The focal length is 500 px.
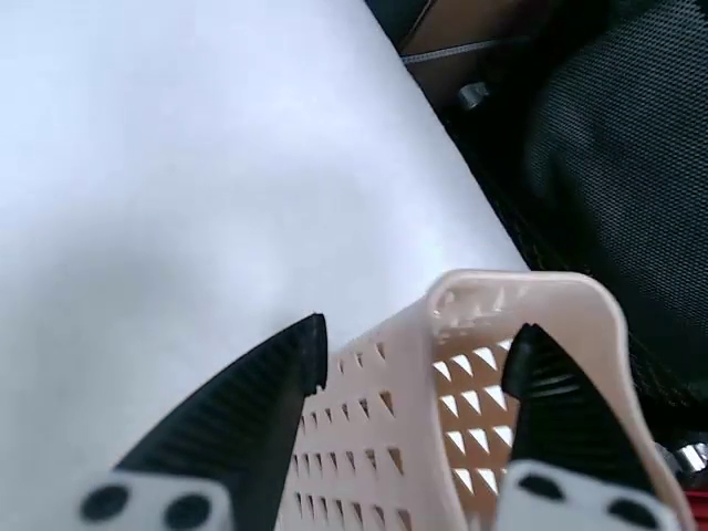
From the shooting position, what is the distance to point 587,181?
1.404 ft

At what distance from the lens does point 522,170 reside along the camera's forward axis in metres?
0.491

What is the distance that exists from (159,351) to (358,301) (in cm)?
12.1

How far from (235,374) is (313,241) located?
216 millimetres

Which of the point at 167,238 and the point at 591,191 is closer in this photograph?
the point at 167,238

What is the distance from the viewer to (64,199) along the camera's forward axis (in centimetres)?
26.8

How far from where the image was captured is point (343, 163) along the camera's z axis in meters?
0.350

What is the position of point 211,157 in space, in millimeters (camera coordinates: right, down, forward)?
(-86, -65, 318)

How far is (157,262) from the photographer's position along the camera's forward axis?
0.276 m

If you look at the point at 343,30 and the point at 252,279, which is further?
the point at 343,30

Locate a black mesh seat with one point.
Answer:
(620, 166)

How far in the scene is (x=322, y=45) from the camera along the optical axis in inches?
15.11

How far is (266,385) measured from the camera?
106 millimetres

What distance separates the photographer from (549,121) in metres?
0.447

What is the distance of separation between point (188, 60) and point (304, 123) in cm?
8.6

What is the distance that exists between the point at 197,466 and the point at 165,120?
27.6 centimetres

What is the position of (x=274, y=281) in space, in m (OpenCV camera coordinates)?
(-0.044, 0.013, 0.301)
